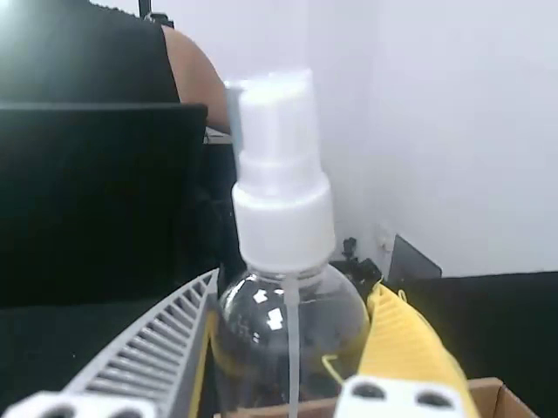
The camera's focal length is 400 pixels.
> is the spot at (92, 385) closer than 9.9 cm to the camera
yes
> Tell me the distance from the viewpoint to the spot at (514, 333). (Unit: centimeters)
35.4 cm
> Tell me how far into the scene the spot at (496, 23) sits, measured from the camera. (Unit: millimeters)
946 mm
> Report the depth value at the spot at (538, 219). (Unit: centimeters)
85.4 cm
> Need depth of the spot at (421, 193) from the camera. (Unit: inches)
50.2 in
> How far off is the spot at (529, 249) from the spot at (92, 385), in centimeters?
101.1 cm
